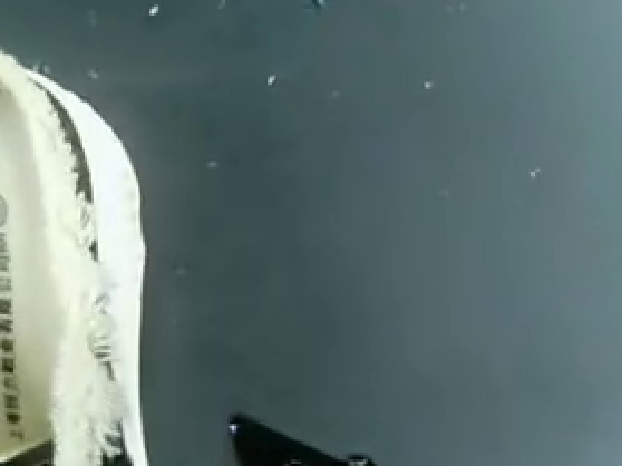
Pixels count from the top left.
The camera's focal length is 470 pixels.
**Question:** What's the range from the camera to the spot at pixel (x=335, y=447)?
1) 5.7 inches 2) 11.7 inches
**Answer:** 1)

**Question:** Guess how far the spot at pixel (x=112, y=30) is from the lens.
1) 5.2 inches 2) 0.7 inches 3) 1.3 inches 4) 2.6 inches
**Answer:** 1)

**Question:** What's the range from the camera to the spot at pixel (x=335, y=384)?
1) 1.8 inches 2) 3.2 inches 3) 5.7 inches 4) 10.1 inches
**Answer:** 3)

